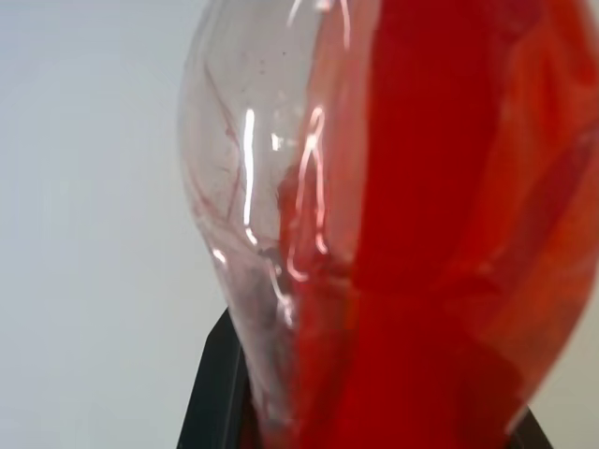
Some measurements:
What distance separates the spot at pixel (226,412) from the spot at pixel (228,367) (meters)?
0.008 meters
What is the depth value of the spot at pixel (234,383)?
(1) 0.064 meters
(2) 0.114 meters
1
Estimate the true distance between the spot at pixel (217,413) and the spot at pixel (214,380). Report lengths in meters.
0.006 meters
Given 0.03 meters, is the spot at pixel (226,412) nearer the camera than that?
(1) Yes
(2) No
2
